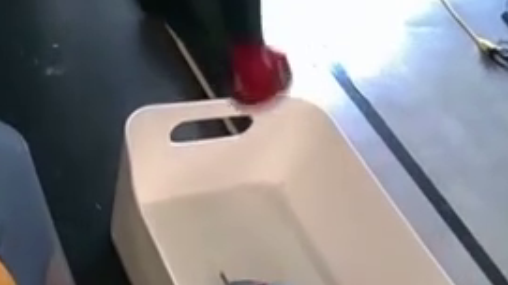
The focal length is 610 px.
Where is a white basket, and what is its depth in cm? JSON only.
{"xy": [261, 205], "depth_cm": 41.8}
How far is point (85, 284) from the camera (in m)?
0.344
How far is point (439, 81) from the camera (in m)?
2.395
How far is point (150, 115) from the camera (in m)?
0.328
